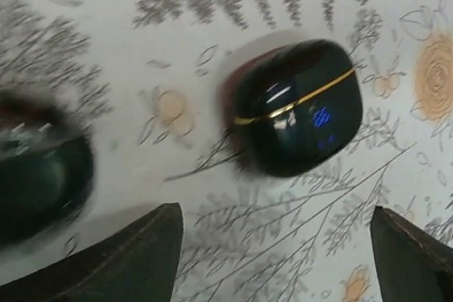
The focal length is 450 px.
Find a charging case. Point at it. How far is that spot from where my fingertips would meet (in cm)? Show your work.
Where the fingertips would meet: pixel (275, 217), depth ≈ 14.9 cm
Charging case: pixel (297, 103), depth ≈ 15.3 cm
Forward = object depth − fingertip depth = 15.3 − 14.9 = 0.4 cm
Right of the fingertips ≈ 0.7 cm
Down from the fingertips ≈ -3.8 cm
Straight-line distance = √(forward² + right² + down²) = √(0.4² + 0.7² + (-3.8)²) = 3.9 cm
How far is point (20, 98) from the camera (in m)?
0.11
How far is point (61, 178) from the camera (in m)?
0.11
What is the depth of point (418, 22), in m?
0.22
